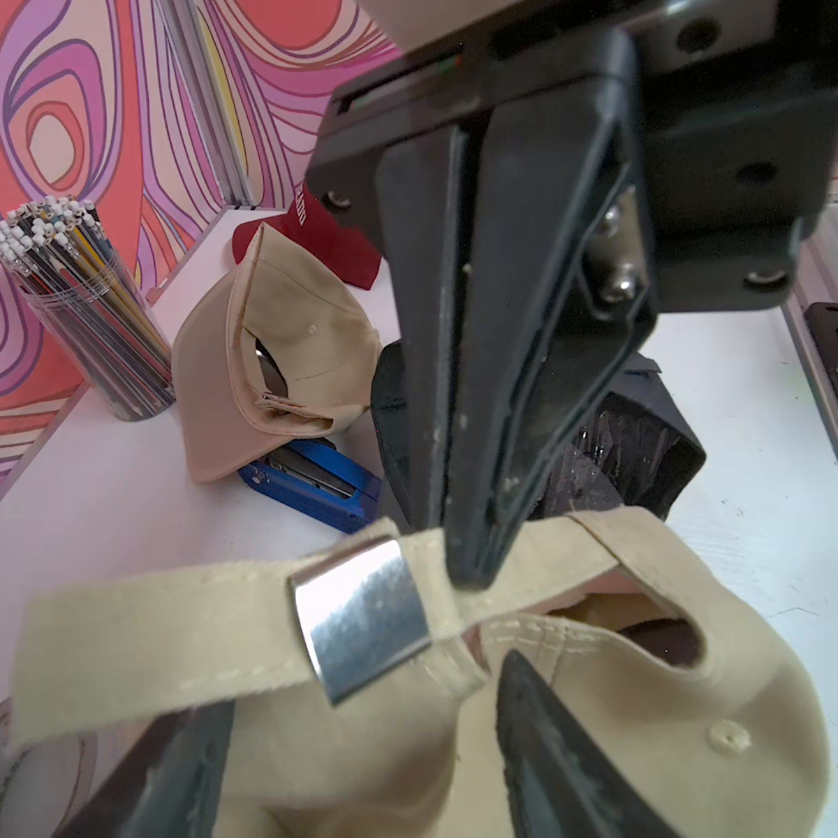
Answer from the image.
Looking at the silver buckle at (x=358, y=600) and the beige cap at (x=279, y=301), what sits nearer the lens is the silver buckle.
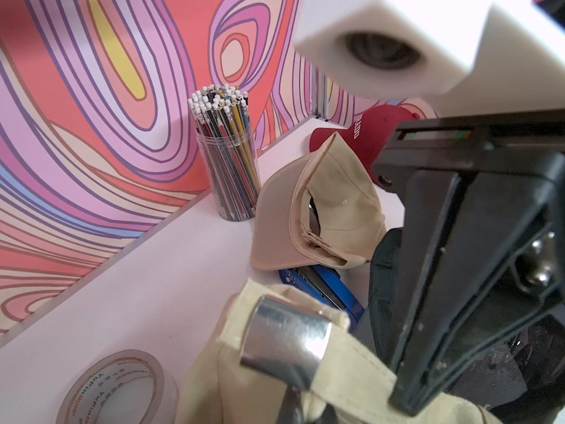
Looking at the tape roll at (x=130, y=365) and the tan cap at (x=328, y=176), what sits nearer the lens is the tape roll.
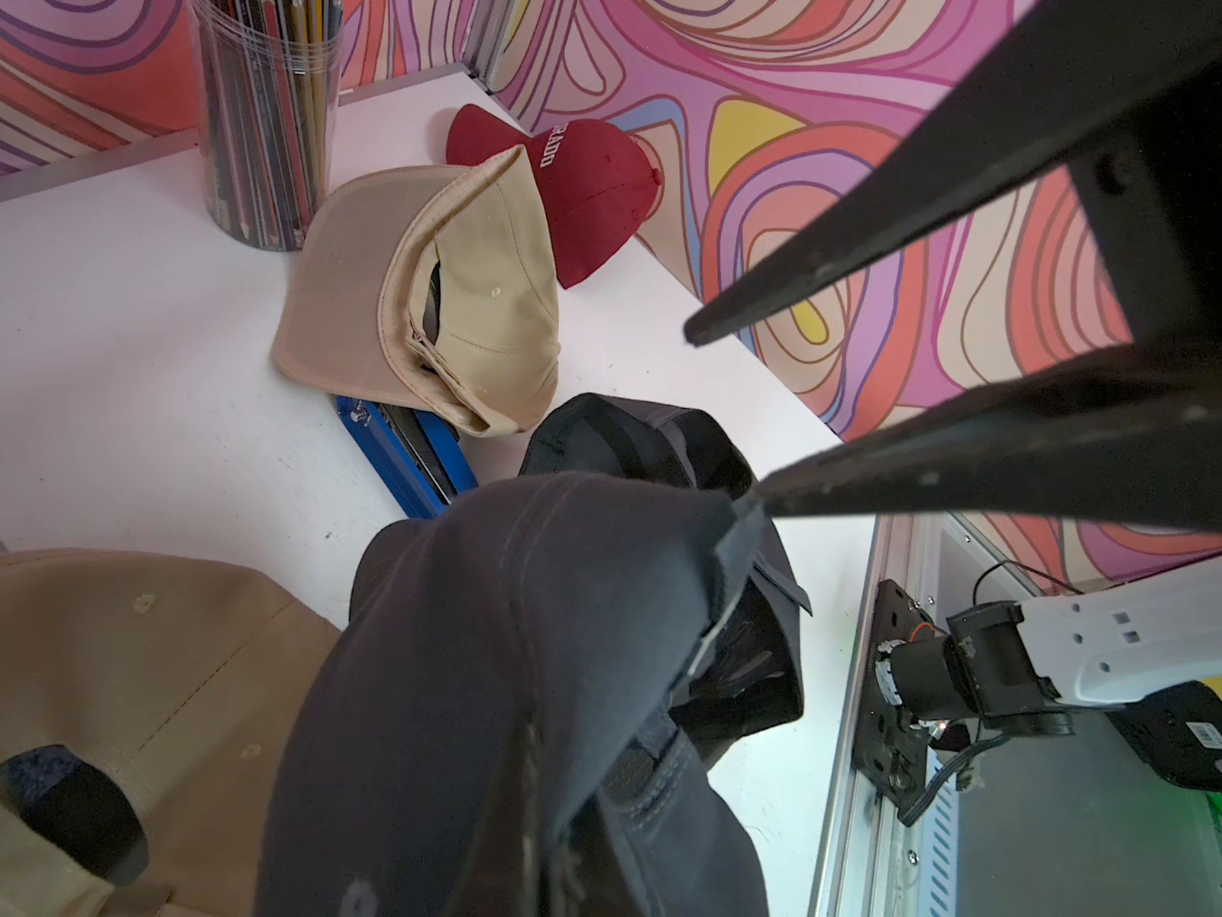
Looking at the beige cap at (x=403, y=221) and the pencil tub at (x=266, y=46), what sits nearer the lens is the pencil tub.
